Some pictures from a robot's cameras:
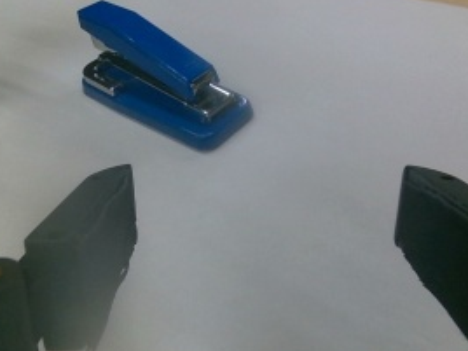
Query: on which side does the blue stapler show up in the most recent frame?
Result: left
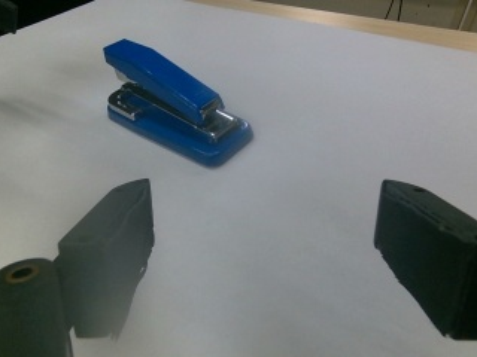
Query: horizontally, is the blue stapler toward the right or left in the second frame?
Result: left
